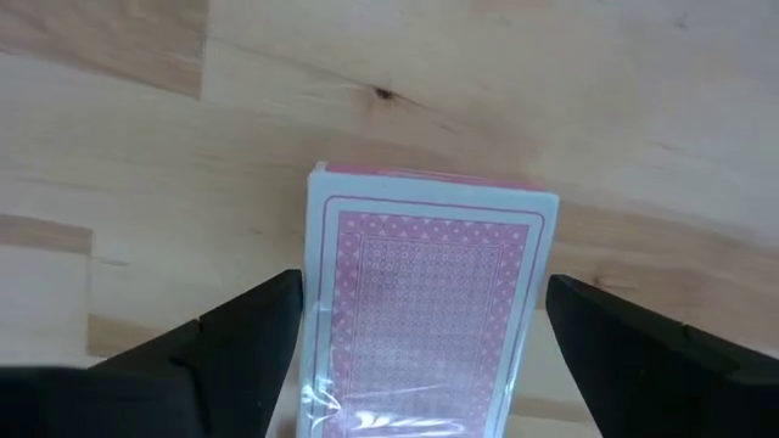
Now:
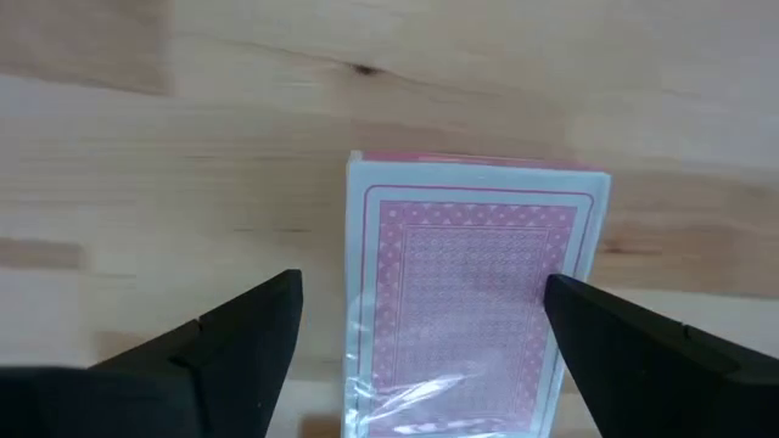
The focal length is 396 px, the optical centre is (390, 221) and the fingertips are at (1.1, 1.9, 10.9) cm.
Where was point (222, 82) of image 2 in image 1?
[250, 89]
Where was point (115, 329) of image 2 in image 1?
[107, 312]
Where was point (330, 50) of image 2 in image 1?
[355, 71]
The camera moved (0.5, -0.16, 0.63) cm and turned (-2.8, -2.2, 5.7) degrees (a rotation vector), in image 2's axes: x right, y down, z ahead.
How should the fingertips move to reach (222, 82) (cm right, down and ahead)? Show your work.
Same point in image 1: (250, 89)
Lens distortion: small
With the camera's turn undone = (250, 89) rotated by (2.8, 2.2, -5.7) degrees = (251, 83)
Parallax in x = 251 − 222 = 29 px
Pixels from centre = 251 − 390 = -139 px
Depth = (focal length × move right − pixels from centre × move ahead) ÷ parallax = (396 × 0.5 − (-139) × 0.63) ÷ 29 = (198 − (-87.57)) ÷ 29 = 285.57 ÷ 29 = 9.8 cm
Right of the camera = (x − centre x) × depth ÷ focal length = (222 − 390) × 9.8 ÷ 396 = -4.2 cm
Down from the camera = (y − centre y) × depth ÷ focal length = (82 − 221) × 9.8 ÷ 396 = -3.4 cm
From the fingertips = (right, down, depth) − fingertips = (-4.2, -3.4, 9.8) − (1.1, 1.9, 10.9) = (-5.3, -5.3, -1.1) cm
Between the fingers? no
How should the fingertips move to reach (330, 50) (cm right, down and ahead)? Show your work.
Same point in image 1: (355, 71)
Lens distortion: small
With the camera's turn undone = (355, 71) rotated by (2.8, 2.2, -5.7) degrees = (354, 53)
Parallax in x = 354 − 330 = 24 px
Pixels from centre = 354 − 390 = -36 px
Depth = (focal length × move right − pixels from centre × move ahead) ÷ parallax = (396 × 0.5 − (-36) × 0.63) ÷ 24 = (198 − (-22.68)) ÷ 24 = 220.68 ÷ 24 = 9.2 cm
Right of the camera = (x − centre x) × depth ÷ focal length = (330 − 390) × 9.2 ÷ 396 = -1.4 cm
Down from the camera = (y − centre y) × depth ÷ focal length = (50 − 221) × 9.2 ÷ 396 = -4.0 cm
From the fingertips = (right, down, depth) − fingertips = (-1.4, -4.0, 9.2) − (1.1, 1.9, 10.9) = (-2.5, -5.9, -1.7) cm
Between the fingers? no
